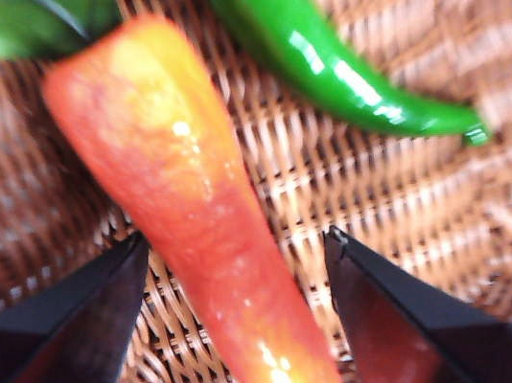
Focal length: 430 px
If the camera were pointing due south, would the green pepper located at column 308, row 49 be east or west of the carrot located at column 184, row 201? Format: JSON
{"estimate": "west"}
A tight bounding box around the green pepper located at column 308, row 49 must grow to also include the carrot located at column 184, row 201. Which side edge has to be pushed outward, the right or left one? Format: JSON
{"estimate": "left"}
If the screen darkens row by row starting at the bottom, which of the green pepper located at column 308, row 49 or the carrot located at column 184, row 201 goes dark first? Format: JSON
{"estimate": "the carrot"}
